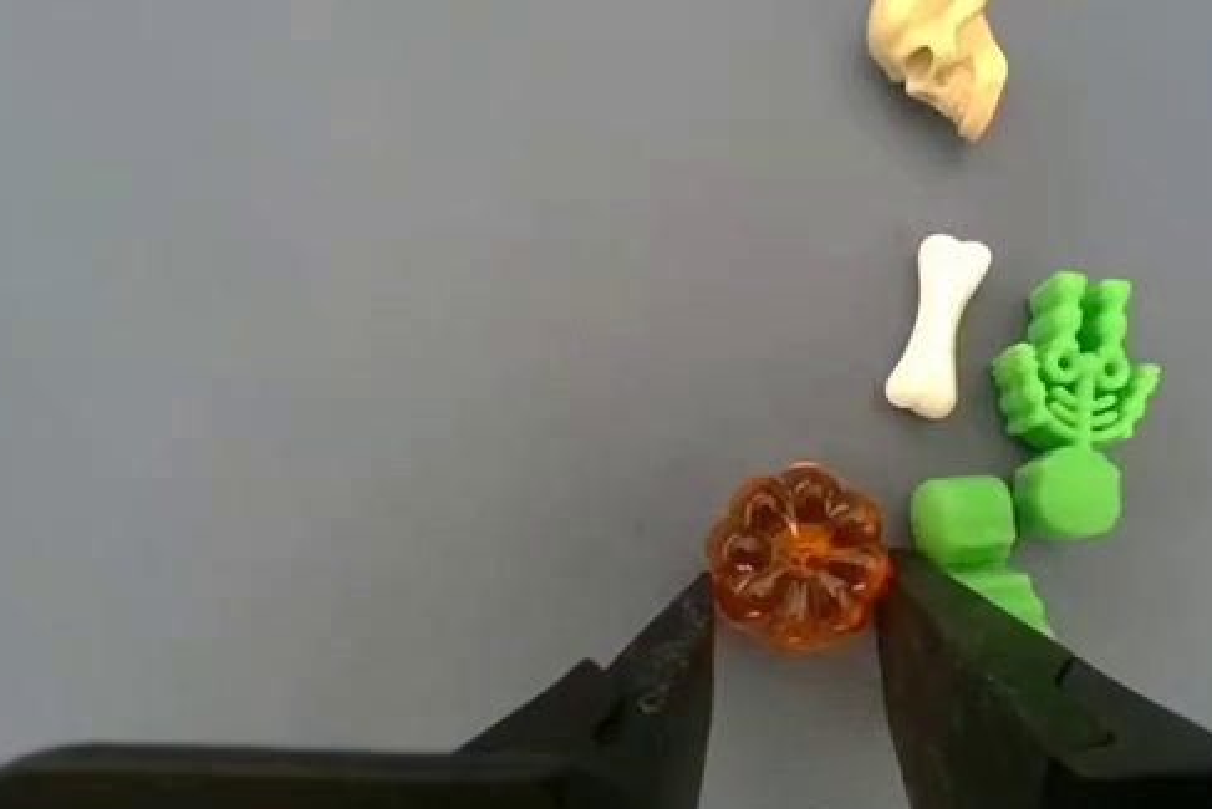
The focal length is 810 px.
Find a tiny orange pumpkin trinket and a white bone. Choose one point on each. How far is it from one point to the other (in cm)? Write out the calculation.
Tiny orange pumpkin trinket: pixel (797, 556), depth ~ 9.8 cm
White bone: pixel (951, 262), depth ~ 10.7 cm
Offset across the image ~ 4.4 cm
Depth offset = 10.7 - 9.8 = 0.9 cm
Total distance = sqrt(offset across the image**2 + depth offset**2) = sqrt(4.4**2 + 0.9**2) = 4.5 cm
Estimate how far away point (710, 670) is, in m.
0.091
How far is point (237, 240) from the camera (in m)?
0.108
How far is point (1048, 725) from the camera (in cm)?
6.2
